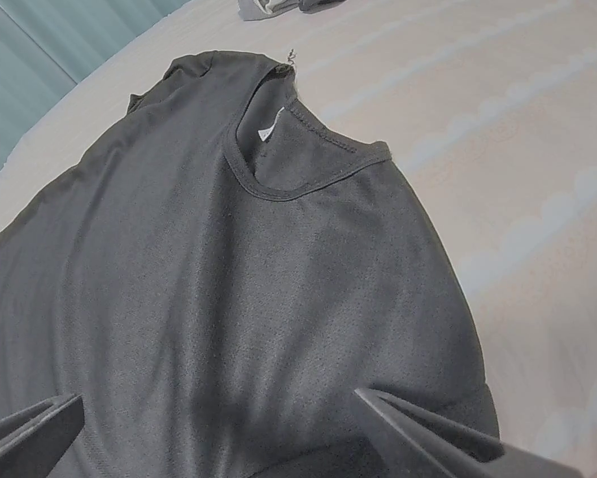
In the depth comparison of the surface at x=202, y=409 and the surface at x=104, y=22, the closer one is the surface at x=202, y=409.
The surface at x=351, y=360 appears at a camera distance of 121 mm.
Measured in 3D, the distance from the surface at x=293, y=331 to the surface at x=349, y=276 is 37 mm.
The photo places the surface at x=293, y=331 at a depth of 134 mm.
From the surface at x=104, y=22 to the surface at x=122, y=270 it is 1601 mm.
